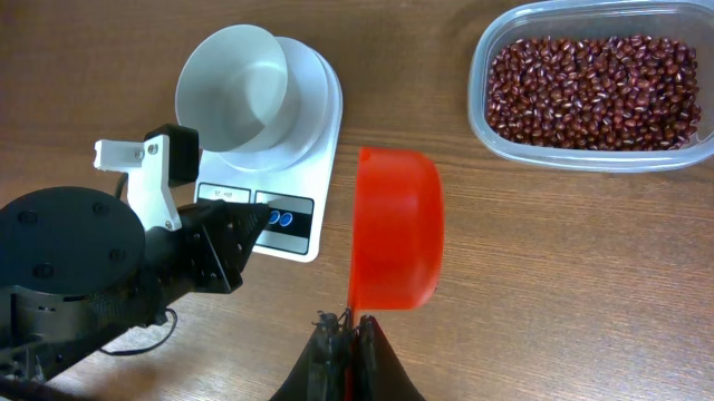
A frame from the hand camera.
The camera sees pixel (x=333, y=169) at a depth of 0.373 m.
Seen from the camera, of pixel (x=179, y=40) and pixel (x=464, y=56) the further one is pixel (x=179, y=40).
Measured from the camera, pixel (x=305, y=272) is 0.365 m away.
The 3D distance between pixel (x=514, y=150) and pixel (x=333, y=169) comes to 0.181 m.
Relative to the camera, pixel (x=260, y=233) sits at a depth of 0.347 m.
